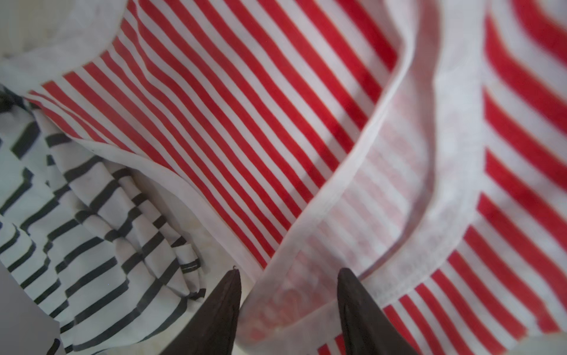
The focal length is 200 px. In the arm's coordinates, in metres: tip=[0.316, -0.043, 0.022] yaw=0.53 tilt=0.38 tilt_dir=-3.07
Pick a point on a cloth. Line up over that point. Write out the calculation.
Cloth: pixel (95, 255)
Spot straight below the gripper: (292, 264)
Error right in the picture ≈ -0.131 m
Error up in the picture ≈ -0.011 m (measured in the arm's xy plane; from this camera angle, the point appears above the landing spot)
Picture right, in the arm's axes = (cos(yaw), sin(yaw)) = (cos(0.53), sin(0.53)) = (0.863, 0.506)
Picture up, in the arm's axes = (-sin(yaw), cos(yaw)) = (-0.506, 0.863)
Move = error right * picture right + error up * picture up = -0.131 * (0.863, 0.506) + (-0.011) * (-0.506, 0.863) = (-0.107, -0.076) m
Goal = tip + move = (0.316, -0.043) + (-0.107, -0.076) = (0.209, -0.119) m
Distance to move = sqrt((-0.107)^2 + (-0.076)^2) = 0.131 m
Lined up before the move (within 0.02 m)? 0.131 >= 0.02, so no
